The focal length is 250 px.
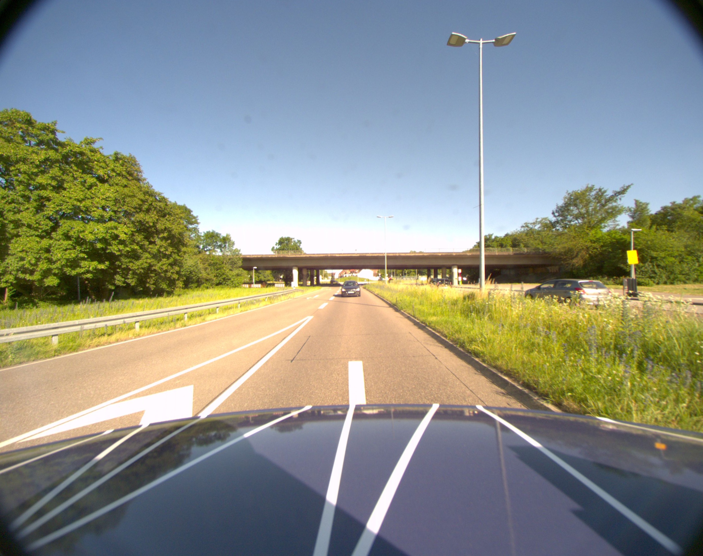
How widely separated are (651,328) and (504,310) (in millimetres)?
3454

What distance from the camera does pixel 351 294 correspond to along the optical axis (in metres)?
21.5

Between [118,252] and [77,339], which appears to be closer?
[77,339]

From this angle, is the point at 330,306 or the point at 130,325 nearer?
the point at 130,325

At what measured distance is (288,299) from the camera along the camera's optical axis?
72.0 ft

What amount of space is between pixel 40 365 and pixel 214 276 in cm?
3912

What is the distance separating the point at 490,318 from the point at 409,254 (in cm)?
4307

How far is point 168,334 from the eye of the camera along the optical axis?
352 inches

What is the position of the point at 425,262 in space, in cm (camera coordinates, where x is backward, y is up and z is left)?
(-5141, 388, -1522)

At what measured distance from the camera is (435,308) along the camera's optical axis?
31.1ft

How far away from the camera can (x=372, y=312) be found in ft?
39.4

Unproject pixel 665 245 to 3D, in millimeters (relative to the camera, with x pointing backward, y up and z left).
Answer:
(-33627, 4803, -42589)

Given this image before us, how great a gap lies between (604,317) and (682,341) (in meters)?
1.60

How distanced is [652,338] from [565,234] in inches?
1972

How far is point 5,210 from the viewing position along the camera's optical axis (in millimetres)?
11695

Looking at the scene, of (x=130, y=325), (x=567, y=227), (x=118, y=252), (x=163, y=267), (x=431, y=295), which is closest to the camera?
(x=130, y=325)

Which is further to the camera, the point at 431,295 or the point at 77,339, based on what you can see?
the point at 431,295

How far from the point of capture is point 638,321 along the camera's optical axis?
13.0 feet

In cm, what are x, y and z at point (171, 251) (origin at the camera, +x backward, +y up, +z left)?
(-1853, 222, 1366)

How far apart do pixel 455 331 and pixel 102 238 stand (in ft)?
60.4

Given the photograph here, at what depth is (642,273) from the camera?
35.2 meters

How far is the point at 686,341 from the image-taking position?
329 centimetres

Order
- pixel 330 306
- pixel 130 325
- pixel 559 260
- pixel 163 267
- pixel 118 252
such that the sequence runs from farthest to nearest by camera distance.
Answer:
pixel 559 260 > pixel 163 267 > pixel 118 252 > pixel 330 306 > pixel 130 325
